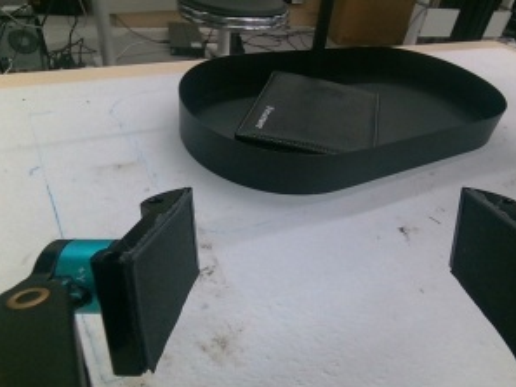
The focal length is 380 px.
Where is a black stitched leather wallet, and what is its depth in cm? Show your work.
Position in the image: (313, 115)
Edge pixels: (255, 105), (375, 131)
Span in the image = √((375 - 255)² + (131 - 105)²) = 123 px
True span ≈ 9.3 cm
Distance from the camera = focal length × true span / span in the image = 380 × 9.3 / 123 = 28.7 cm
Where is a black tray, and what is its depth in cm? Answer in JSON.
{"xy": [443, 108], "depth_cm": 37.3}
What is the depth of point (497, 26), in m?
2.148
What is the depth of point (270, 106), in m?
0.289
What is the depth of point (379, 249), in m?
0.212
